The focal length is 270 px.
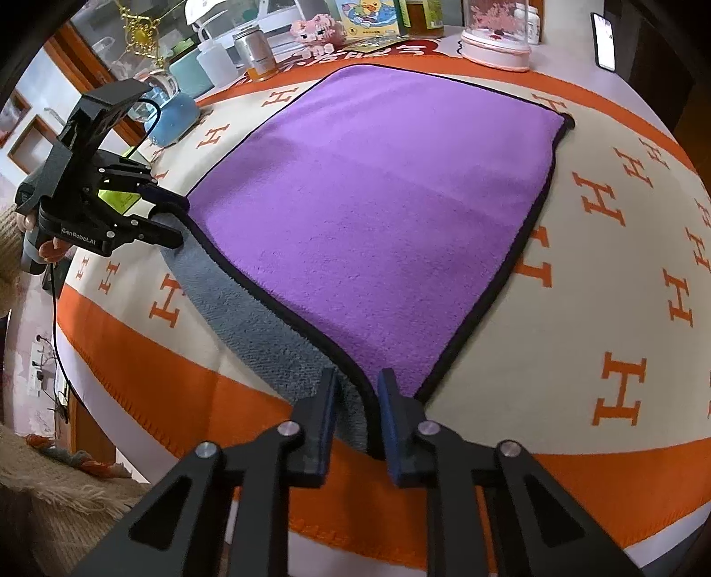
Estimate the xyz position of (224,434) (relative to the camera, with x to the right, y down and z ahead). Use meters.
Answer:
(-0.087, 0.086, 0.150)

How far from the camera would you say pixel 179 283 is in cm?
19.1

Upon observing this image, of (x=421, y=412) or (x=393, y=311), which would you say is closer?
(x=421, y=412)

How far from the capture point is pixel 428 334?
0.464 ft

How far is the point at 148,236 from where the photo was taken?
176mm

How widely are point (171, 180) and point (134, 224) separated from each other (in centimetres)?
17.2

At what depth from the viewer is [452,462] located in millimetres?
61

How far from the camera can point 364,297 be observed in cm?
15.6

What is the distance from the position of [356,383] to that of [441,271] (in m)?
0.079

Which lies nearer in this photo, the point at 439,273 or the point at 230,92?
the point at 439,273

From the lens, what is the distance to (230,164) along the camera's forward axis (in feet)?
0.772

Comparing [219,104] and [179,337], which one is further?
[219,104]

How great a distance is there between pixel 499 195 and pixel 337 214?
11.4 centimetres

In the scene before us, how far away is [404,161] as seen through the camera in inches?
7.23

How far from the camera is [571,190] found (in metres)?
0.152

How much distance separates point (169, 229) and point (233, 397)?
5.98 inches

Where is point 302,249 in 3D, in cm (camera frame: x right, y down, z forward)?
(-3.6, -3.7, 17.6)
